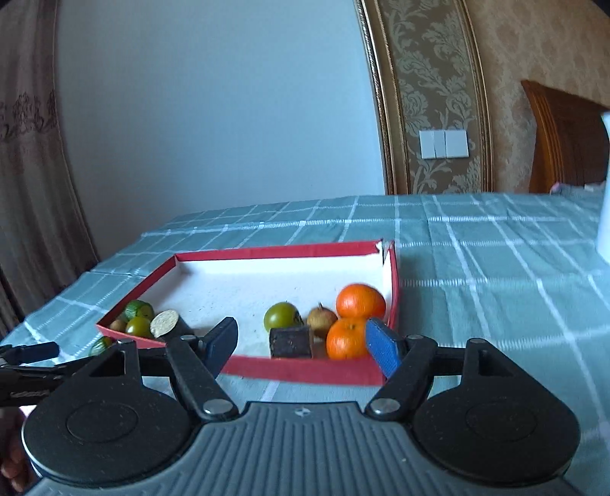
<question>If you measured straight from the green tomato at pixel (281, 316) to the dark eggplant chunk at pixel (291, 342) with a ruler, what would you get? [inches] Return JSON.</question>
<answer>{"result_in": 1.4}</answer>
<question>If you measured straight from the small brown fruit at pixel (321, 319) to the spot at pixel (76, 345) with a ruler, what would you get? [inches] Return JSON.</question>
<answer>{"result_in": 13.1}</answer>
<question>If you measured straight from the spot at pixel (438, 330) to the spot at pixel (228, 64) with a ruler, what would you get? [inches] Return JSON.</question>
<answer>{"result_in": 37.1}</answer>
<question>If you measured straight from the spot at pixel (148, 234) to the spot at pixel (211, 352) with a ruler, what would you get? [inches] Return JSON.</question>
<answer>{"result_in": 28.7}</answer>
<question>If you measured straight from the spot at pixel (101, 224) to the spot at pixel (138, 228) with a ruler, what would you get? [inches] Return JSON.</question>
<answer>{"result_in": 7.9}</answer>
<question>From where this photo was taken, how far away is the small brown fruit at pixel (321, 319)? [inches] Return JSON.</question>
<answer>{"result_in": 9.6}</answer>
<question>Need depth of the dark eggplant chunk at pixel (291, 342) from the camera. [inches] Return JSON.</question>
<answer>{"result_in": 8.4}</answer>
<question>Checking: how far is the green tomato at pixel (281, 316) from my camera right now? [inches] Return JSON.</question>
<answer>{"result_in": 9.7}</answer>
